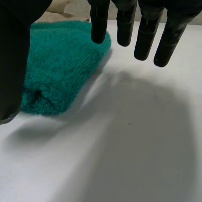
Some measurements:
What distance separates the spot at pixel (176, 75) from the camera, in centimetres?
20.0 centimetres.

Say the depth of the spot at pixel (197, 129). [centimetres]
12.1 centimetres.

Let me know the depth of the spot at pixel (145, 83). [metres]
0.182 metres.

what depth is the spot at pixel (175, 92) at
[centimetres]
16.6 centimetres.

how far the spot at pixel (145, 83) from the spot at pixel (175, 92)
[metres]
0.032 metres.

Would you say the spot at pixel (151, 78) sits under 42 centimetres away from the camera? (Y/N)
Y.

